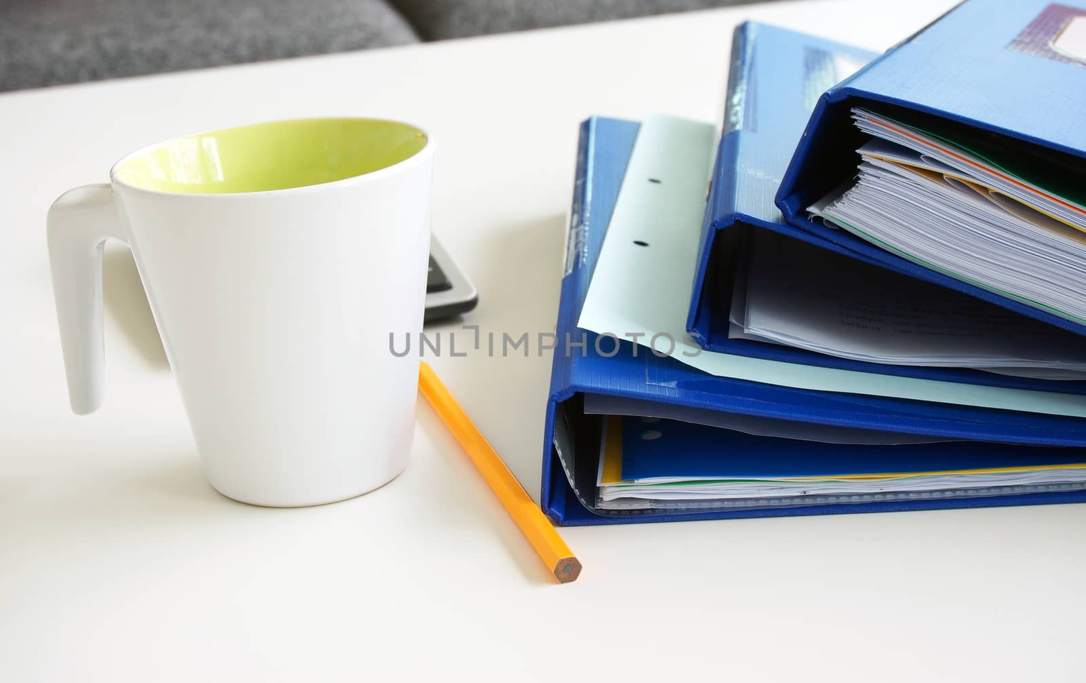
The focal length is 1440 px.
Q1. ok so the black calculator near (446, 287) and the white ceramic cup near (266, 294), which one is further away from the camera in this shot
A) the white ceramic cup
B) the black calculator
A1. B

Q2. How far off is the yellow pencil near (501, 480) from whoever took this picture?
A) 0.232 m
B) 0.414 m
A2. B

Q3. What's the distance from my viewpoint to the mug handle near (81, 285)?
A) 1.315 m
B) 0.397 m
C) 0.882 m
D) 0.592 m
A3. B

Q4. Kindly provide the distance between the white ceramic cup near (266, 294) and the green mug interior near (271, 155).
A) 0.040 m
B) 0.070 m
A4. B

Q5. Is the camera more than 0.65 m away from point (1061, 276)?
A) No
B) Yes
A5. A

